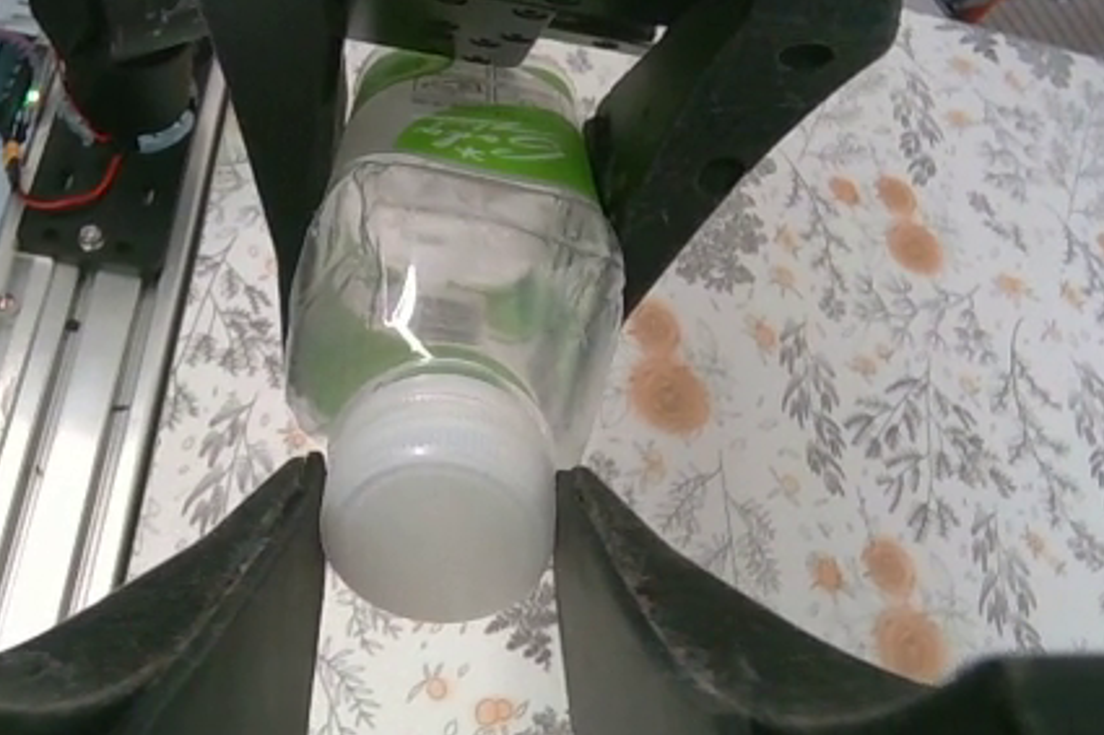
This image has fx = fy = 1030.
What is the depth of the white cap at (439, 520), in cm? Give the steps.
Actual size ~ 3.4 cm
Opposite edges: (439, 375), (439, 622)
Apparent size = 622 - 375 = 247 px
Distance = focal length * actual size / apparent size = 1030 * 3.4 / 247 = 14.2 cm
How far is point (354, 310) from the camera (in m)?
0.167
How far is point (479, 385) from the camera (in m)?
0.146
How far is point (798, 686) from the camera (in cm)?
7.1
